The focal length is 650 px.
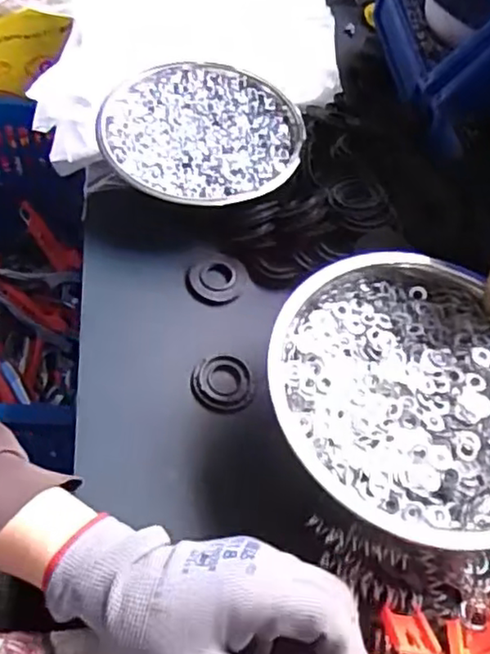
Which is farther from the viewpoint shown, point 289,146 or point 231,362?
point 289,146

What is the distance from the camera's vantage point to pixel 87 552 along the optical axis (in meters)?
0.330

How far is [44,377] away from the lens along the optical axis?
1.006 meters

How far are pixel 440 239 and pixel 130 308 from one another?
0.776ft

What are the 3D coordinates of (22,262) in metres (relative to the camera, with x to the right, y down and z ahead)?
(-0.372, -0.108, 1.062)

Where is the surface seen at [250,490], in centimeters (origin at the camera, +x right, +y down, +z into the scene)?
(0.3, 10.4, 42.9)

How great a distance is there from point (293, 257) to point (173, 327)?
109mm

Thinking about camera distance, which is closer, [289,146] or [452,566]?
[452,566]

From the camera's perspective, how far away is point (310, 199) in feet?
1.674

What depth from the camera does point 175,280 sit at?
0.512 m

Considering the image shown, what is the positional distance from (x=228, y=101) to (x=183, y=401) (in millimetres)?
278

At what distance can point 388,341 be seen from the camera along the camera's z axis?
0.429 metres

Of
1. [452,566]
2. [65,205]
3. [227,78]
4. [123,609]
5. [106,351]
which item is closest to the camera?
[123,609]

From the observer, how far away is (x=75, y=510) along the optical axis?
1.209 feet

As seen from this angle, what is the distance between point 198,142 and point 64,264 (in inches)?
21.46

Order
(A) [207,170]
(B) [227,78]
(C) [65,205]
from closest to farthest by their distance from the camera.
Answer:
(A) [207,170] < (B) [227,78] < (C) [65,205]

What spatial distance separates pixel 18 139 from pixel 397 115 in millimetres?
588

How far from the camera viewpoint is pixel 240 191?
50.0cm

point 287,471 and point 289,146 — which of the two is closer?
point 287,471

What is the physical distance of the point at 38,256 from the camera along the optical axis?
1061mm

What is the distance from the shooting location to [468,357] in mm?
428

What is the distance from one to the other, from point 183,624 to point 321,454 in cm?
11.8

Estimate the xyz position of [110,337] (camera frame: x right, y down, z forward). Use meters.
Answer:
(-0.099, 0.007, 0.478)
